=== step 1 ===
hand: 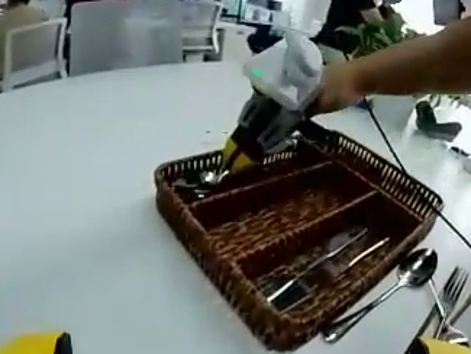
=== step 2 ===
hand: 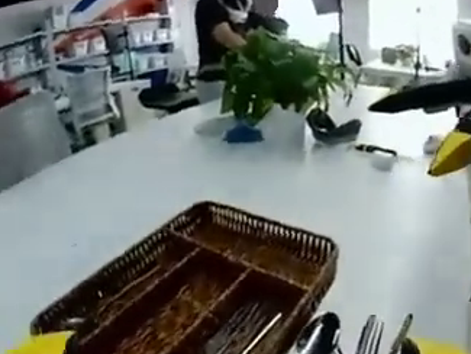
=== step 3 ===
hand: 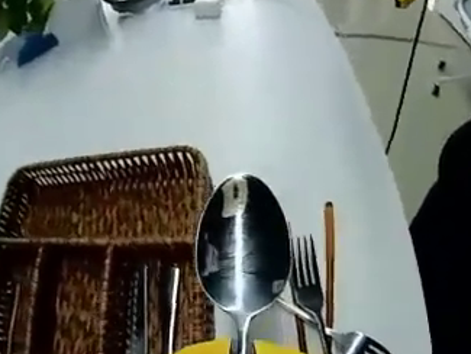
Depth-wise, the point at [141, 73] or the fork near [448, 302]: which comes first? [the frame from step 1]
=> Pretty sure it's the fork near [448, 302].
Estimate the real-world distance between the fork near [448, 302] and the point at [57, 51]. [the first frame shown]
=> They're about 81.7 inches apart.
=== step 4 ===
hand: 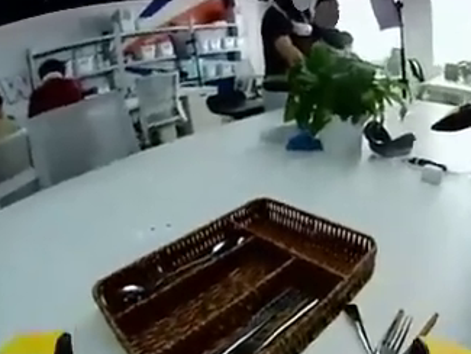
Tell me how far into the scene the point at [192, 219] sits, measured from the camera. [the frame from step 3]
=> The depth is 11.8 inches.
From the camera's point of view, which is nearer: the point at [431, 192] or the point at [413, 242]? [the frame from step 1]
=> The point at [413, 242] is in front.
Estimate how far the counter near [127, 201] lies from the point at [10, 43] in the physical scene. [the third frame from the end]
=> Best guess: 170.6 inches.
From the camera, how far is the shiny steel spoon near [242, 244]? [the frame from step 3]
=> Somewhere near 5.1 inches.
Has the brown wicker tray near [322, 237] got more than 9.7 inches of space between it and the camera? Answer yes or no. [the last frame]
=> yes
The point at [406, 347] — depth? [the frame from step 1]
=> Maybe 9.3 inches.
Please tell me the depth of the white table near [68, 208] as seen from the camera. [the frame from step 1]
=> The depth is 13.6 inches.
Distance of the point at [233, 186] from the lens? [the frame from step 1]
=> About 16.4 inches from the camera.
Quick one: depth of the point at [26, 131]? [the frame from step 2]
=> The camera is 38.1 inches from the point at [26, 131].
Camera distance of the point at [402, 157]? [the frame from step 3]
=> I'd estimate 45.6 inches.
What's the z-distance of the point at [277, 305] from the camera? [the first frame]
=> I'd say 10.6 inches.
